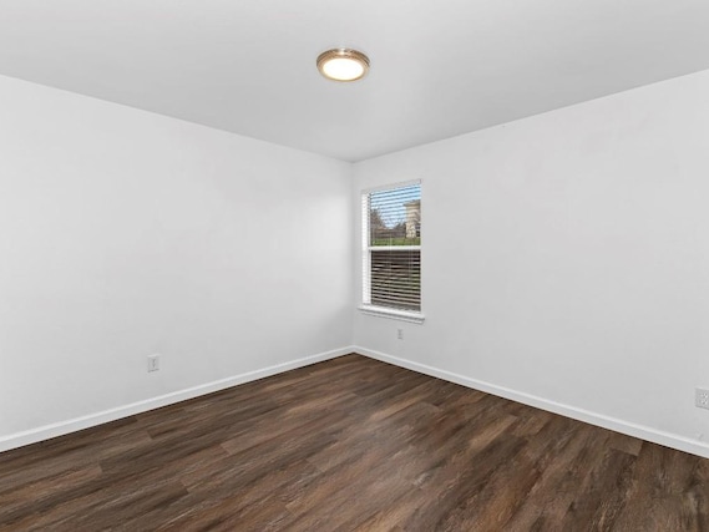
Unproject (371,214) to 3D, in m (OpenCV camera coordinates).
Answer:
(0.22, -0.66, 4.60)

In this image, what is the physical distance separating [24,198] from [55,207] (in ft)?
0.56

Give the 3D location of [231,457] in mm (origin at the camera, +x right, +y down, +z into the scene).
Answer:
(-799, 1243, 2328)

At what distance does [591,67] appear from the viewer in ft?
7.49

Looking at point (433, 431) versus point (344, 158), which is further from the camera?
point (344, 158)

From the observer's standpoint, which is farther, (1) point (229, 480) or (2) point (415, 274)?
(2) point (415, 274)

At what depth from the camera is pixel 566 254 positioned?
9.49ft

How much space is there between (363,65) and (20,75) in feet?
7.47

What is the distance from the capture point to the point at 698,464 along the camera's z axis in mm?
2219

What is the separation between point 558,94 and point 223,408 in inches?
143

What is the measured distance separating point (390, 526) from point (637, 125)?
3.01 meters

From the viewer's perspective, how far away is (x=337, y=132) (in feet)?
11.5

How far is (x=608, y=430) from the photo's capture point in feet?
8.69

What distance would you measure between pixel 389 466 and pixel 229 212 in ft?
8.60

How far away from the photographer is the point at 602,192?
8.82 feet

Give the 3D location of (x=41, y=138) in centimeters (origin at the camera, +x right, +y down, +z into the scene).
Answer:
(-219, -89, 252)

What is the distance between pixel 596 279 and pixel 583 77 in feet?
4.72

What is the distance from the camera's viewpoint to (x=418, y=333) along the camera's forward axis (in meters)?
3.98

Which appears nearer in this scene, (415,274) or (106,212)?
(106,212)

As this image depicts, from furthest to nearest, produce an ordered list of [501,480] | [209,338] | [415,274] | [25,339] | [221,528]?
[415,274] > [209,338] > [25,339] > [501,480] > [221,528]

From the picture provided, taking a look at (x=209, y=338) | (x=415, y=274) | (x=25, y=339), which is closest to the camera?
(x=25, y=339)

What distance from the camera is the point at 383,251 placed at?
4480 mm

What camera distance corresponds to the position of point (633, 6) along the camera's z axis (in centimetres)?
173
